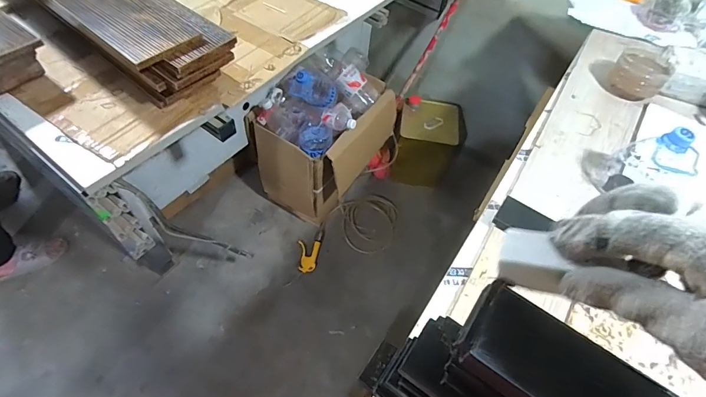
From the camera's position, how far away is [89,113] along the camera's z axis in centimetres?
68.0

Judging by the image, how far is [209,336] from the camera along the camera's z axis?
1.346m

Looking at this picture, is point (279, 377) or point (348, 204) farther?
point (348, 204)

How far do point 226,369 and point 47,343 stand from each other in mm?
639

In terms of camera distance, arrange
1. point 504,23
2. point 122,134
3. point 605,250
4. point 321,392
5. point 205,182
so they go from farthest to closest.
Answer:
1. point 205,182
2. point 504,23
3. point 321,392
4. point 122,134
5. point 605,250

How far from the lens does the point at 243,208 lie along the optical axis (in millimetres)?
1646

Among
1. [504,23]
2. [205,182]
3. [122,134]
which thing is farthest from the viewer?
[205,182]

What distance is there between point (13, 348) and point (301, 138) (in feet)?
4.133

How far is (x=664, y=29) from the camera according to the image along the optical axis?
1.007 m

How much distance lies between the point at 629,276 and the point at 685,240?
3.3cm

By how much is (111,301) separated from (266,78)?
1119 mm

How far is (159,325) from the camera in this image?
1.339 meters

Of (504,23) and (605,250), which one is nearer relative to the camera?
(605,250)

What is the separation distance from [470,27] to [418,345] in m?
1.490

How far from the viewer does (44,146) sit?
69.4cm

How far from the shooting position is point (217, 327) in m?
1.366

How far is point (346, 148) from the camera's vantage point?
1278 mm

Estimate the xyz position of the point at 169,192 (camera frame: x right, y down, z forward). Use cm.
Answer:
(-59.0, -2.0, 122.1)

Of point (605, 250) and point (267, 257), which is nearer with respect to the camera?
point (605, 250)

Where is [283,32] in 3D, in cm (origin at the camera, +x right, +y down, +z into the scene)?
(-15.9, -38.2, 87.5)

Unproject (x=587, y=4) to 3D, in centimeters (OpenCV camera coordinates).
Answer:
(64.6, -53.4, 104.5)

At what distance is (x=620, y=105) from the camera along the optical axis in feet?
2.625

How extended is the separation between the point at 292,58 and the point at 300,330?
37.51 inches
